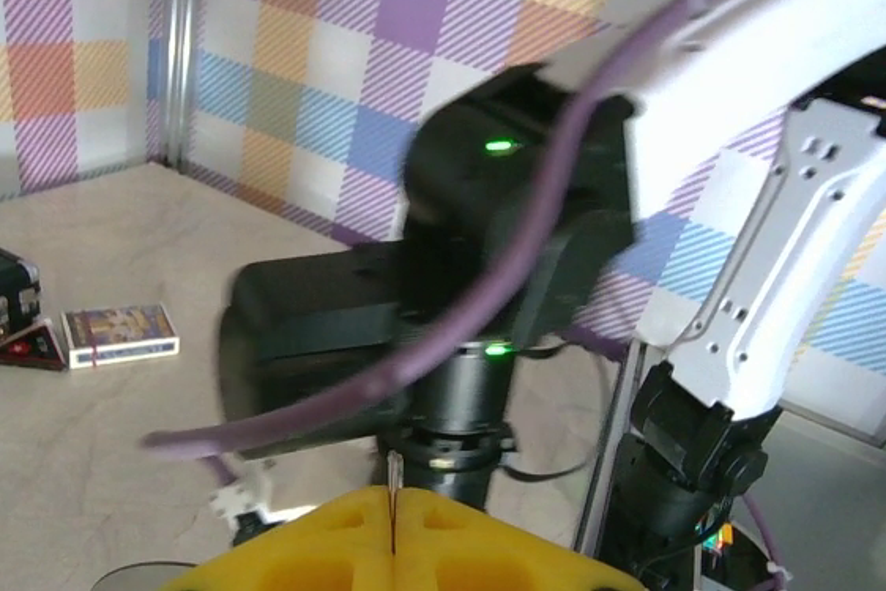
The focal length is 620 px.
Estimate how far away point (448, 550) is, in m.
0.07
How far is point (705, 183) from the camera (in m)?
0.69
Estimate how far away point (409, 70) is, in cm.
79.1
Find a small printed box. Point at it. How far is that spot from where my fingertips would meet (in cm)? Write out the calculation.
Where the fingertips would meet: pixel (393, 524), depth ≈ 9.3 cm
Small printed box: pixel (119, 334), depth ≈ 53.1 cm
Ahead = object depth − fingertip depth = 53.1 − 9.3 = 43.8 cm
Right of the fingertips ≈ -23.2 cm
Down from the fingertips ≈ 0.3 cm
Total distance = √(ahead² + right² + down²) = √(43.8² + (-23.2)² + 0.3²) = 49.6 cm
